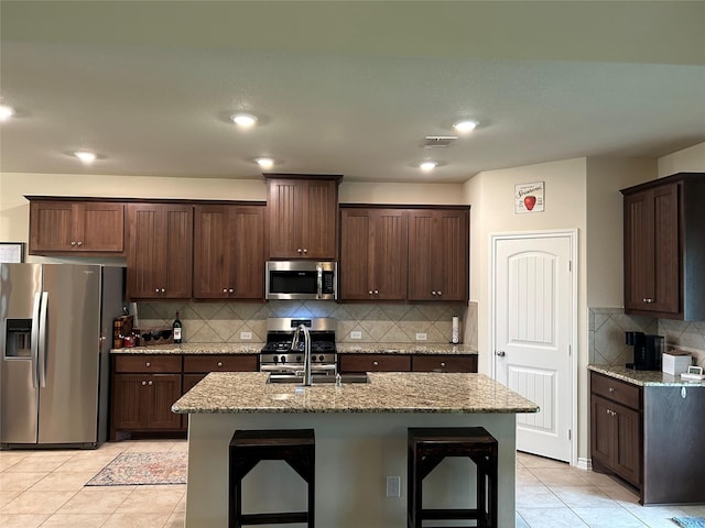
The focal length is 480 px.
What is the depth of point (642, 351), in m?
3.695
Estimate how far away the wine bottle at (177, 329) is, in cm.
498.0
